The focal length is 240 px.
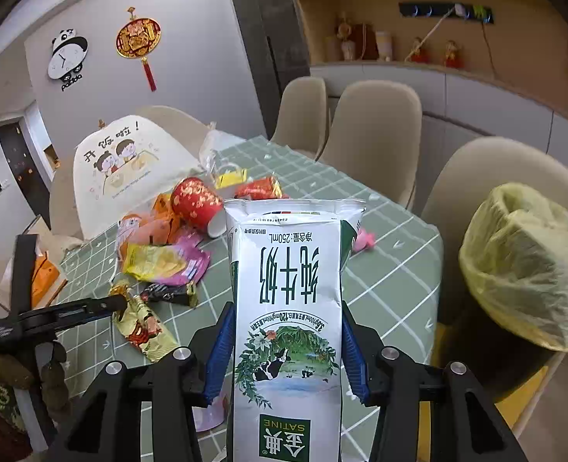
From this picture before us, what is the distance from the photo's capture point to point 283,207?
12.6 cm

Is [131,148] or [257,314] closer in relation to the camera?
[257,314]

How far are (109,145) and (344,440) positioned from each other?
72.7cm

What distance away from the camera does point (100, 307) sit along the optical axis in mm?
193

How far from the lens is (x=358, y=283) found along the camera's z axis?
0.238 metres

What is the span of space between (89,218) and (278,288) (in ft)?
1.901

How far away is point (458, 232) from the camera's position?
29.2 centimetres

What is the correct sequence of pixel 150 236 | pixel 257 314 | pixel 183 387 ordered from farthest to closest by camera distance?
1. pixel 150 236
2. pixel 257 314
3. pixel 183 387

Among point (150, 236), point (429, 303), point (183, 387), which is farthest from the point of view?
point (150, 236)

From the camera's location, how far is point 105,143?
47.3cm

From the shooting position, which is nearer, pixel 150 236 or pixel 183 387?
pixel 183 387

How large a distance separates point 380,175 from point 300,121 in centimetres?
63.8

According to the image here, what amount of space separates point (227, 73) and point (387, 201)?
1997 mm

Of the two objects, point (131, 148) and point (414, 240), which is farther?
point (131, 148)

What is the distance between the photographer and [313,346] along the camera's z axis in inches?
3.65

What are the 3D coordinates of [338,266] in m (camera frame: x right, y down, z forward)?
(0.025, 0.016, 0.108)

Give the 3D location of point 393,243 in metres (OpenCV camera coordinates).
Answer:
(0.134, 0.014, 0.270)

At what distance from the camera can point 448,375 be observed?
5.6 centimetres

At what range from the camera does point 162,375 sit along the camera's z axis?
59mm

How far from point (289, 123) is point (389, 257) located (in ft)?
4.209

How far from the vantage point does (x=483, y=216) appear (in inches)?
8.68

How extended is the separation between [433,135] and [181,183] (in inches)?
35.86

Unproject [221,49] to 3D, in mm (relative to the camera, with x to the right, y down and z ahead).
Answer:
(-524, -1543, 1551)
